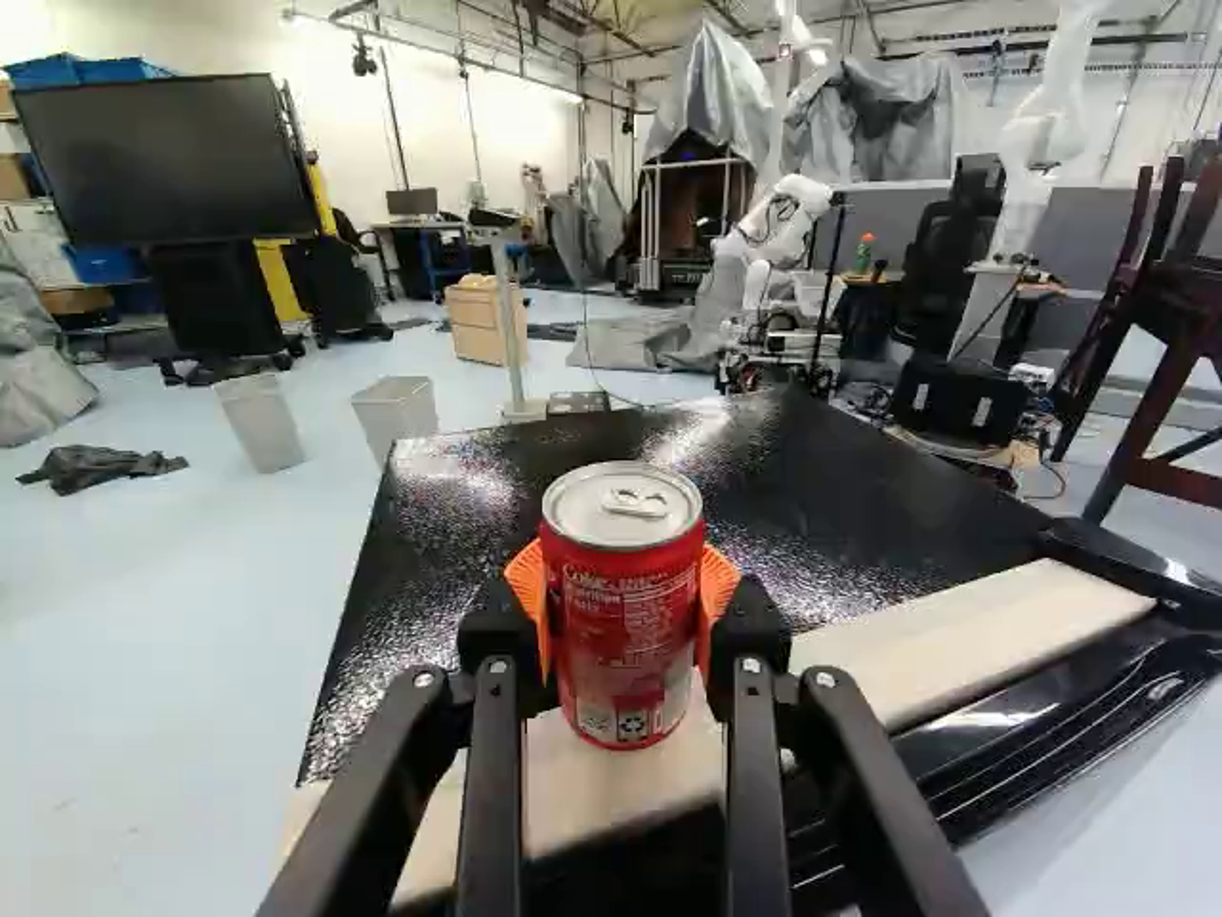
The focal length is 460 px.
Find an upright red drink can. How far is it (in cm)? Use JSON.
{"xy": [623, 621], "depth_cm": 15.4}
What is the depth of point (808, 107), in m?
2.947
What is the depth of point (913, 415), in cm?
143.7
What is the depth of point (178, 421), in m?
2.692
